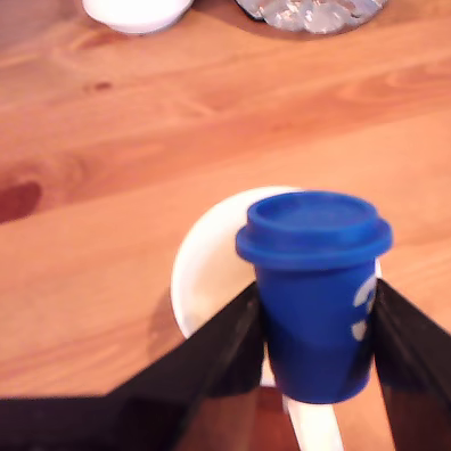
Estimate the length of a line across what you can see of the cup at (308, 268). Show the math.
Actual span ≈ 4.6 cm
Opposite edges: (288, 395), (321, 191)
Apparent span = √((321 - 288)² + (395 - 191)²) = 207 px
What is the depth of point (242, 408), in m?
0.10
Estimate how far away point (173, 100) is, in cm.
36.6
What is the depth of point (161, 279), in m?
0.29
